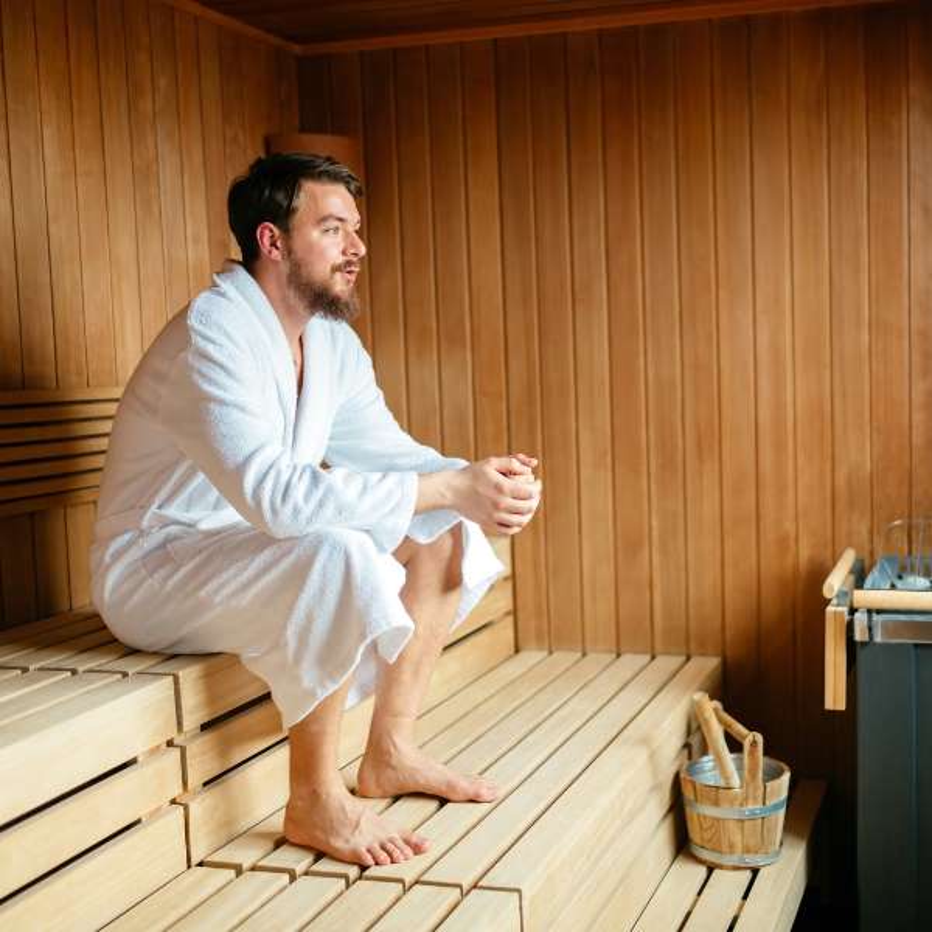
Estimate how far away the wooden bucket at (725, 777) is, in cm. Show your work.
Edges: (721, 704), (697, 860)
Physical size ~ 34.2 cm
Size in the image = sqrt((721 - 697)**2 + (860 - 704)**2) = 158 px
Focal length ~ 1350 px
Depth = focal length * physical size / size in the image = 1350 * 34.2 / 158 = 292.2 cm
